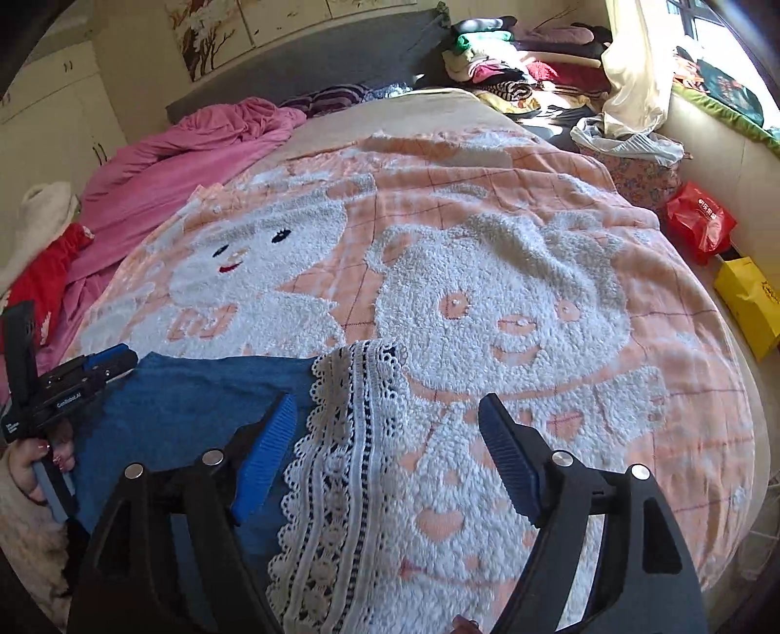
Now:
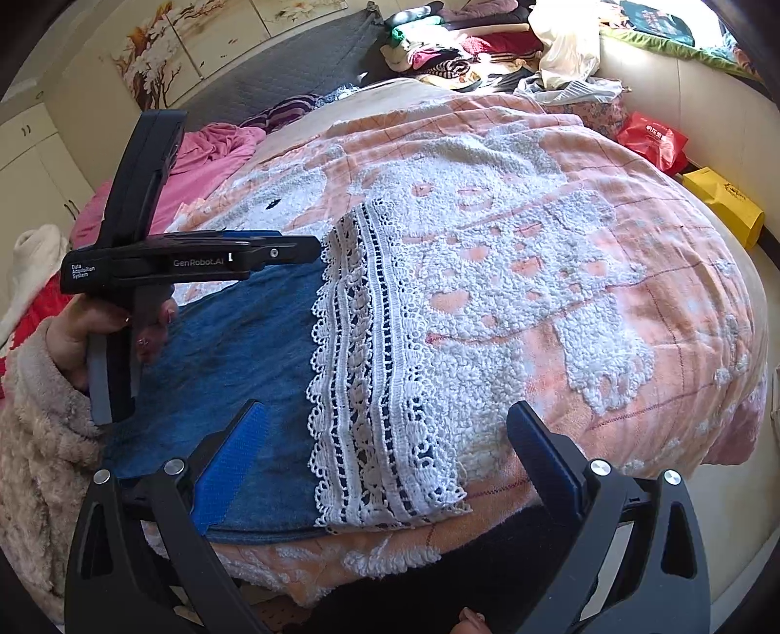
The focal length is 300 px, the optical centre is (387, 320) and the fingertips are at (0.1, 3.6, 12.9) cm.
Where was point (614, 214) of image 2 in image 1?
[666, 410]
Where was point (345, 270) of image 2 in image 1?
[328, 439]
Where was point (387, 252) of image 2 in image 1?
[379, 444]
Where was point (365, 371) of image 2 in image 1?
[325, 591]
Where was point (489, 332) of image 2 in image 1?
[466, 577]
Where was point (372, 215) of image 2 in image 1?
[372, 375]
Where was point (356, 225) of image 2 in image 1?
[351, 381]
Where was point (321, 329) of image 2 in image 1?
[291, 503]
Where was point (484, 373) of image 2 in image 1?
[444, 614]
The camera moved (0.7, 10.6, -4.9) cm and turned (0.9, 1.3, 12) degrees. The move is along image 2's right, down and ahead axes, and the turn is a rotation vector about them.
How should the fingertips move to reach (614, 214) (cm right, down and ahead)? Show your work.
Same point in image 1: (666, 410)
Lens distortion: too large to triangulate
Depth by eye ≈ 17.3 cm
Right of the camera ≈ 17.9 cm
Down from the camera ≈ -8.4 cm
Offset = (right, down, depth) - fingertips = (17.9, -8.4, 17.3) - (0.1, 3.6, 12.9) = (17.8, -12.0, 4.4) cm
Would closing now pinch that exact spot? no
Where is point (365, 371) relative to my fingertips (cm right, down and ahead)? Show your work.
Same point in image 1: (325, 591)
Lens distortion: too large to triangulate
Depth by eye ≈ 13.6 cm
Right of the camera = (x - centre x) × depth / focal length = (365 - 387) × 13.6 / 300 = -1.0 cm
Down from the camera = (y - centre y) × depth / focal length = (371 - 320) × 13.6 / 300 = 2.3 cm
Offset = (right, down, depth) - fingertips = (-1.0, 2.3, 13.6) - (0.1, 3.6, 12.9) = (-1.1, -1.3, 0.7) cm
Would closing now pinch that exact spot? maybe
